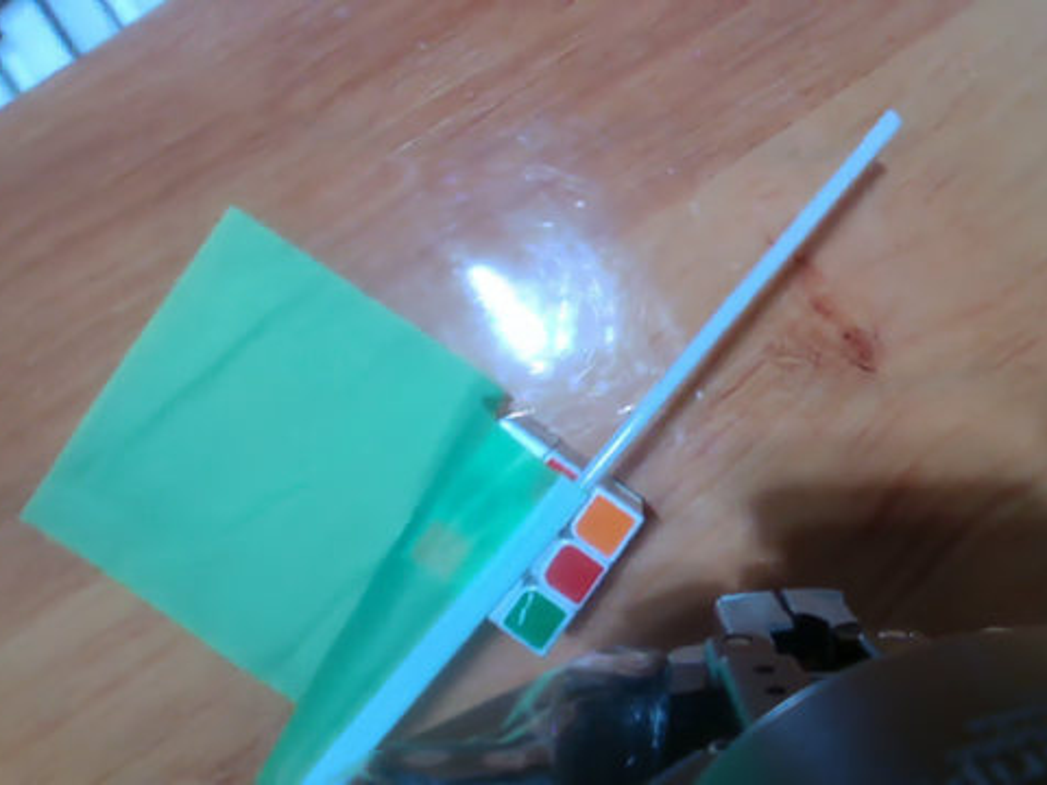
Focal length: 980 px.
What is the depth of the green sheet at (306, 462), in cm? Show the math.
Actual size ≈ 13.8 cm
Opposite edges: (192, 631), (404, 321)
Size in pixels = √((404 − 192)² + (631 − 321)²) = 376 px
Depth = focal length × actual size ÷ size in pixels = 980 × 13.8 ÷ 376 = 36.0 cm
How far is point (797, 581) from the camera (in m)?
0.362
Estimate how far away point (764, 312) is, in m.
0.362
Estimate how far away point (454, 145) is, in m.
0.363
